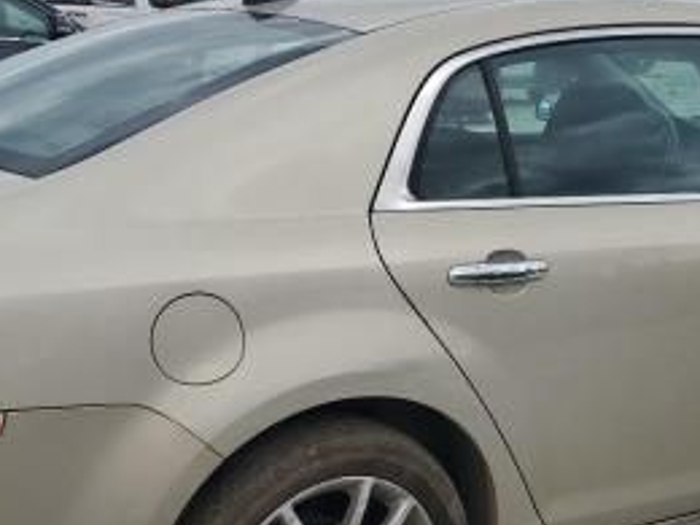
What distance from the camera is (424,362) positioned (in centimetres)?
284

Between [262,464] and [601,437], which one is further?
[601,437]

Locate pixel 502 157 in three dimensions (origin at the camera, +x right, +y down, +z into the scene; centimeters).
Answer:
(34, -23, 311)

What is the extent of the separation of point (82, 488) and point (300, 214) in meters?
0.69

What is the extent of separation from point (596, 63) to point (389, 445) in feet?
3.71

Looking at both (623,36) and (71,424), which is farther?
(623,36)

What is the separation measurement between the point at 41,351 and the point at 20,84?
1.26 meters

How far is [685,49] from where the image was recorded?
11.5ft

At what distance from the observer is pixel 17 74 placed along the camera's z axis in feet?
12.0

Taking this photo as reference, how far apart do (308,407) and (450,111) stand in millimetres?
779

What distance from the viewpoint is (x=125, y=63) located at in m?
3.42

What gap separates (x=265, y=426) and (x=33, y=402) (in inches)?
17.3

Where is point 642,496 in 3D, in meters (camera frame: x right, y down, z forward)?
(0.70, 0.56, 3.30)

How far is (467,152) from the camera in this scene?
3.07 metres

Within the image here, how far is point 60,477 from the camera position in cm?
248

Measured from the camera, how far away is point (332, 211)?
112 inches

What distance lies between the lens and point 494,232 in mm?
2993

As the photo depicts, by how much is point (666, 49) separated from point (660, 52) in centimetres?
2

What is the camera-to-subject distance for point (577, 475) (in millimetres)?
3153

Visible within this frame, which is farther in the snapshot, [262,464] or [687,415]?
[687,415]

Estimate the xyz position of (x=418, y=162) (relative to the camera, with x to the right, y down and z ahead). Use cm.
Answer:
(15, -21, 298)
